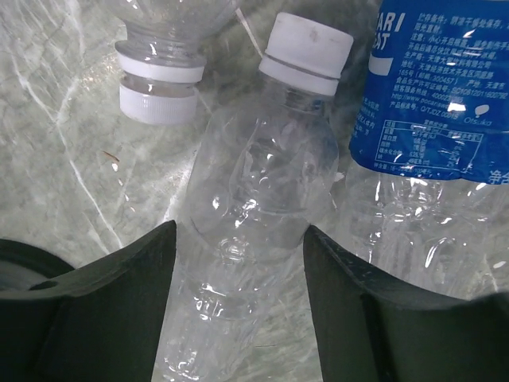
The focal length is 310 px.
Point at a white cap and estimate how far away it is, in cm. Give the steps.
Location: (303, 44)
Edge pixels: (269, 41), (343, 68)
Size in the image = √((343 - 269)² + (68 - 41)²) = 79 px
Physical size ≈ 2.9 cm
Depth = focal length × physical size / size in the image = 310 × 2.9 / 79 = 11.4 cm
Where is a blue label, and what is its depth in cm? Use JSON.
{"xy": [433, 117], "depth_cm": 11.3}
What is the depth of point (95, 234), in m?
0.20
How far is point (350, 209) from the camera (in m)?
0.19
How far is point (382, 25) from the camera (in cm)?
11.3
